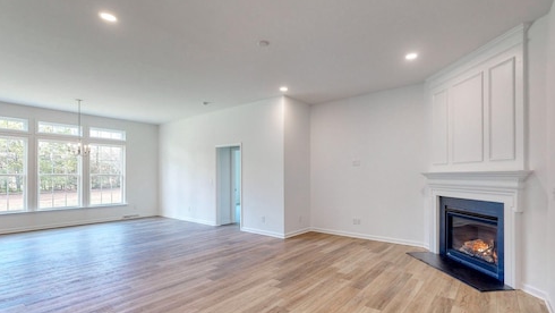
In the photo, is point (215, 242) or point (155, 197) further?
point (155, 197)

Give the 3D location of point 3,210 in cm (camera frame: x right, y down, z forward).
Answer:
(-590, 121, 618)

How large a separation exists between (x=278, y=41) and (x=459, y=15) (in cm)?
190

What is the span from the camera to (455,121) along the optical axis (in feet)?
11.8

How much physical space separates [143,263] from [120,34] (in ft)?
9.78

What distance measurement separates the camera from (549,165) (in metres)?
2.32

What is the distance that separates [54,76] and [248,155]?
343 cm

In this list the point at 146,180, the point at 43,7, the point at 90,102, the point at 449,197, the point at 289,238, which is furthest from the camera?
the point at 146,180

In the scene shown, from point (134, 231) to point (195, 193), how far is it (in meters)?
1.71

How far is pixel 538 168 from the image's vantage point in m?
2.53

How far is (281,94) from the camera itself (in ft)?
17.5

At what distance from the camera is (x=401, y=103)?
4667mm

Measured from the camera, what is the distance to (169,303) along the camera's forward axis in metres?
2.64

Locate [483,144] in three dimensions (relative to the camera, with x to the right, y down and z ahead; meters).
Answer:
(2.58, -0.14, 3.14)

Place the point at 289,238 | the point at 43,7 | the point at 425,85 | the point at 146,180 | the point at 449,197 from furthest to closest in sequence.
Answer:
the point at 146,180, the point at 289,238, the point at 425,85, the point at 449,197, the point at 43,7

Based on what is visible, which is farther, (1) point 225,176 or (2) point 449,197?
(1) point 225,176

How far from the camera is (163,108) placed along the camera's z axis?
6576mm

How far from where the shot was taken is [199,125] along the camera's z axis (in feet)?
23.7

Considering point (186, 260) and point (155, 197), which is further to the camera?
point (155, 197)

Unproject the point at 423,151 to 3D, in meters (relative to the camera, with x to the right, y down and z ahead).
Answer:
(2.49, -0.08, 4.33)

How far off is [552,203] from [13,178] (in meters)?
9.32

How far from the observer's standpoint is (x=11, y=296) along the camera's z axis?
2926mm

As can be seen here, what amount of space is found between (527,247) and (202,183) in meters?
6.52
